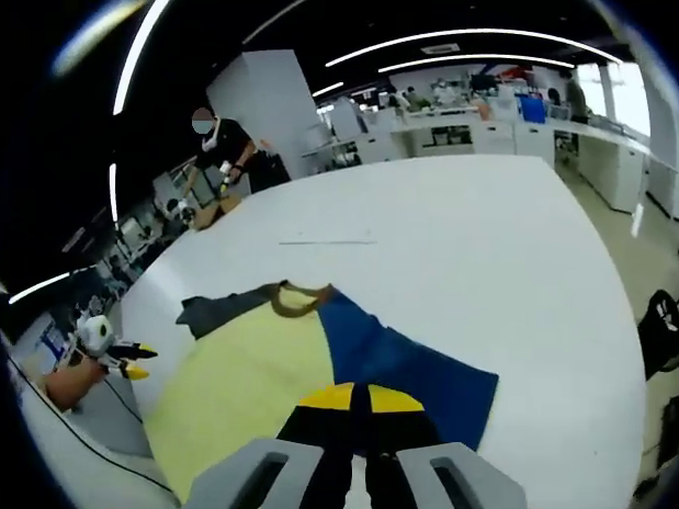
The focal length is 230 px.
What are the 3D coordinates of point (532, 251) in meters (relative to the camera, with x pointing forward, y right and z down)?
(0.255, 0.280, -0.011)

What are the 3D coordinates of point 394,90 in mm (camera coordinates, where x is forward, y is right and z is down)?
(4391, 1198, -3912)

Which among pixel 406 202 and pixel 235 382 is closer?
pixel 235 382

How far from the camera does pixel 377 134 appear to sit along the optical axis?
2.051m

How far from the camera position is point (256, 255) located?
0.599 meters

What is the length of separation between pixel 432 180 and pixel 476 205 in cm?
21.7

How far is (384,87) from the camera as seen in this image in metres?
4.380

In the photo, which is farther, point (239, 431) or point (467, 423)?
point (239, 431)

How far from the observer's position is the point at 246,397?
24.8cm

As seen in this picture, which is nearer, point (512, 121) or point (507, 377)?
point (507, 377)

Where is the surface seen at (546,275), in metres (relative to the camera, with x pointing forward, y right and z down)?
(0.215, 0.270, 0.021)

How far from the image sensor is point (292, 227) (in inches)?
26.02

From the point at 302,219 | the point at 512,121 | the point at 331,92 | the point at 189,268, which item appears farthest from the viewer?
the point at 331,92

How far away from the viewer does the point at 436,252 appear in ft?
1.109

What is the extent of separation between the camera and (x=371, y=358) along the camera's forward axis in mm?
241

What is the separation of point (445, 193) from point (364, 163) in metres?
1.939

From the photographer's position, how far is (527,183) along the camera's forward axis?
411 mm

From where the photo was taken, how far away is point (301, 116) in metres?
2.837

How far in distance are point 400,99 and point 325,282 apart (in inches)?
195.05

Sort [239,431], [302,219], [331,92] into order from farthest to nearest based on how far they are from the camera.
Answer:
1. [331,92]
2. [302,219]
3. [239,431]

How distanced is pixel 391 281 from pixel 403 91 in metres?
5.776

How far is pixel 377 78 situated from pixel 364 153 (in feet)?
12.513

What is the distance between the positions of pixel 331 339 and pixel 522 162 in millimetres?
730
